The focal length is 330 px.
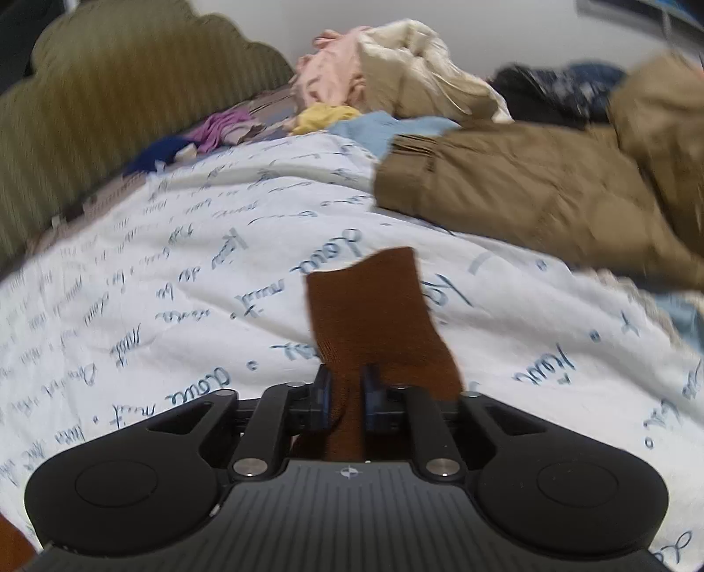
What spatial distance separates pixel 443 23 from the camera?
1.173 m

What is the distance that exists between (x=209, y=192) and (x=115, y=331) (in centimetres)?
16.8

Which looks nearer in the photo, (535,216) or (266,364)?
(266,364)

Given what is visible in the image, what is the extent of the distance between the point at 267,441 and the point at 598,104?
0.663m

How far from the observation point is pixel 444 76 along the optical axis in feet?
1.377

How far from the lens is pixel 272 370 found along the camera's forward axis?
131 millimetres

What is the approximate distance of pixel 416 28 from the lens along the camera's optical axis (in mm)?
457

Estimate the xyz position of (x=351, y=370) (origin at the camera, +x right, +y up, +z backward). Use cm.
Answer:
(0.1, -2.7, -11.6)

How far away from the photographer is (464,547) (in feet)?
0.118

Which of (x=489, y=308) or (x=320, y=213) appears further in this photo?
(x=320, y=213)

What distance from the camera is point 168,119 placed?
1.067 m

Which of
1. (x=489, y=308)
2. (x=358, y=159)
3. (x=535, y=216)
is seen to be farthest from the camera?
(x=358, y=159)

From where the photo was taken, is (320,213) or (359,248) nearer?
(359,248)

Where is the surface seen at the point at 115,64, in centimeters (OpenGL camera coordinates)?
(-89.1, 87.6, -75.6)

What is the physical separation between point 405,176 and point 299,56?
197.8 cm

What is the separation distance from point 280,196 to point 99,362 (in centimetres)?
17.7

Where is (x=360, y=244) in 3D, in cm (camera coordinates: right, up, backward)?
(0.5, 2.6, -17.0)

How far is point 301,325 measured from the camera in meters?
0.145

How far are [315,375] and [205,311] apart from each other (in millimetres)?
87

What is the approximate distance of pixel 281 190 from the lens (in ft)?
0.804

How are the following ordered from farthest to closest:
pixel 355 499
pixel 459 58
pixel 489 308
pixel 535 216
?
1. pixel 459 58
2. pixel 535 216
3. pixel 489 308
4. pixel 355 499

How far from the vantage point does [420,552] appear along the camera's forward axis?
0.119 feet

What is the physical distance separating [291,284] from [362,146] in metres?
0.178
